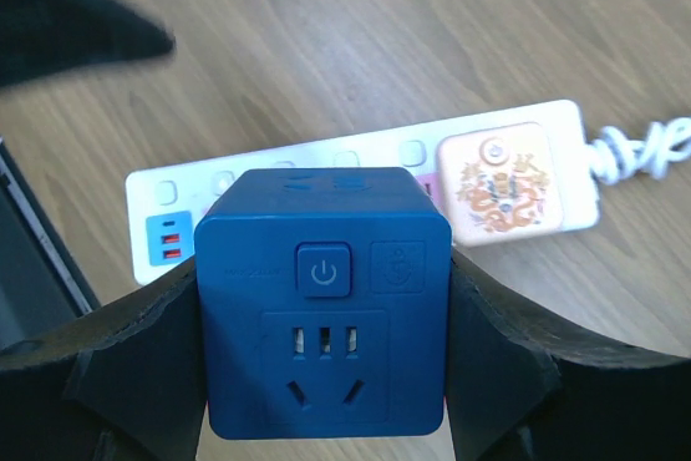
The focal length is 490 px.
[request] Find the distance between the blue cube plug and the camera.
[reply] Its depth is about 11.0 cm.
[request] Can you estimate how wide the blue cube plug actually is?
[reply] 5.7 cm, roughly.
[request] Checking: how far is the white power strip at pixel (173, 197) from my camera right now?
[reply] That's 33.4 cm.
